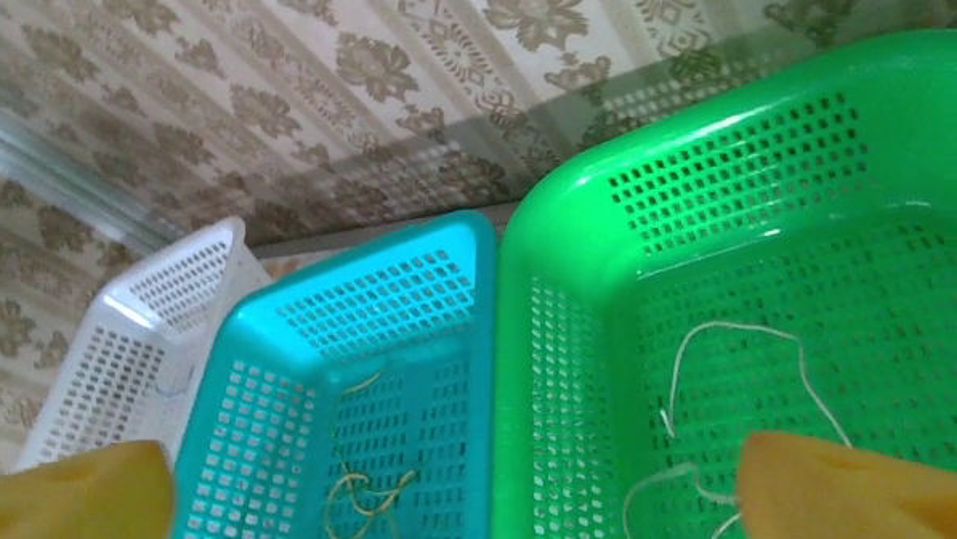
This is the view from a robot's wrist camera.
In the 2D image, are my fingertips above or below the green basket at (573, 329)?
below
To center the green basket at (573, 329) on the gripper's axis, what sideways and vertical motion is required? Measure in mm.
76 millimetres to the right; 143 millimetres down
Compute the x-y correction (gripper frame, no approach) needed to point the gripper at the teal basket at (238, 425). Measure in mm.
159 millimetres to the left; 264 millimetres down
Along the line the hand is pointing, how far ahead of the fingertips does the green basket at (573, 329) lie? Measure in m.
approximately 0.248 metres
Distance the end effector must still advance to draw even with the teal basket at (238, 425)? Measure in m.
approximately 0.300 metres
